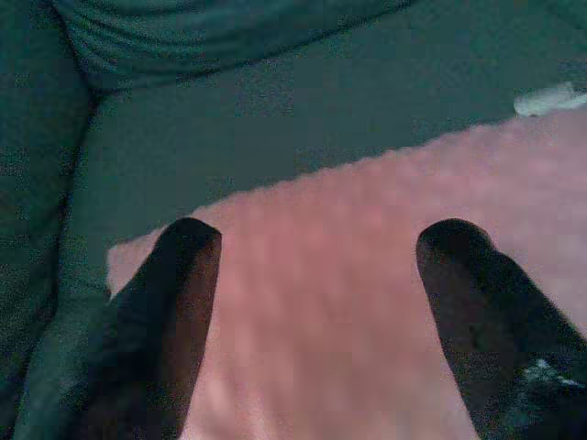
In the actual world, the surface at (154, 157) is how far from the surface at (546, 298), in metres? Leave out the unit.
0.341
depth from camera for the surface at (402, 32)
Measure in metres. Leave out the unit.
0.372
Looking at this photo, what's the depth of the surface at (13, 149), in metres? Leave out the unit.
0.311
What's the distance from my viewpoint to the surface at (546, 298), in metres? Leave out the unit.
0.068
Would you say the surface at (225, 78) is behind the surface at (471, 339), depth-wise, from the camera's view?
yes
